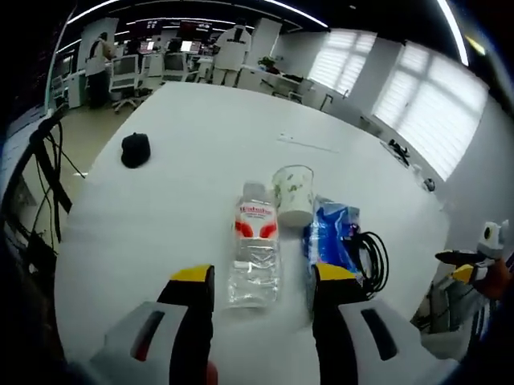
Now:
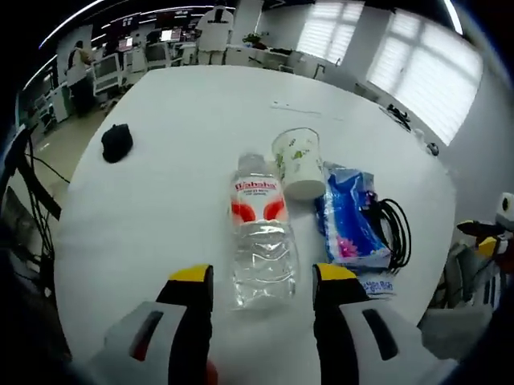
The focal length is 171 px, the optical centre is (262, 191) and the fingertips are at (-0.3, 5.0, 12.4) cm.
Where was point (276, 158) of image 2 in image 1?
[275, 188]
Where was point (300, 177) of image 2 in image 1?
[293, 207]
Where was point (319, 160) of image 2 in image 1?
[310, 195]
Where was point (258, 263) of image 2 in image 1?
[252, 271]
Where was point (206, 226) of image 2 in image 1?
[210, 236]
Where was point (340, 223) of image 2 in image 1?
[322, 249]
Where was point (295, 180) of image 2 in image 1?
[288, 210]
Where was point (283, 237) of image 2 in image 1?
[273, 252]
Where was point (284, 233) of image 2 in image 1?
[274, 250]
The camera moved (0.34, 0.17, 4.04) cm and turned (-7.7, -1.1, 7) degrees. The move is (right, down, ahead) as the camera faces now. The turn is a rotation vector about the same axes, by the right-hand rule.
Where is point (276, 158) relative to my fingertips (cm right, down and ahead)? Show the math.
Same point in image 1: (275, 188)
Lens distortion: small
With the camera's turn undone = (275, 188) rotated by (7.7, 1.1, -7) degrees = (277, 163)
Disparity in y = 163 - 158 = 5 px, too small to triangulate
Estimated depth ≈ 22.5 cm
Right of the camera = (x - centre x) · depth / focal length = (276 - 262) · 22.5 / 171 = 1.8 cm
Down from the camera = (y - centre y) · depth / focal length = (158 - 191) · 22.5 / 171 = -4.3 cm
Offset = (right, down, depth) - fingertips = (1.8, -4.3, 22.5) - (-0.3, 5.0, 12.4) = (2.1, -9.3, 10.1) cm
Between the fingers? no
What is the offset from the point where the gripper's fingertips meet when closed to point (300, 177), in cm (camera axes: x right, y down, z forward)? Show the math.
Same point in image 1: (293, 207)
Lens distortion: small
With the camera's turn undone = (293, 207) rotated by (7.7, 1.1, -7) degrees = (297, 180)
Disparity in x = 297 - 300 = -3 px, too small to triangulate
Estimated depth ≈ 18.3 cm
Right of the camera = (x - centre x) · depth / focal length = (300 - 262) · 18.3 / 171 = 4.1 cm
Down from the camera = (y - centre y) · depth / focal length = (177 - 191) · 18.3 / 171 = -1.5 cm
Offset = (right, down, depth) - fingertips = (4.1, -1.5, 18.3) - (-0.3, 5.0, 12.4) = (4.4, -6.5, 5.9) cm
Between the fingers? no
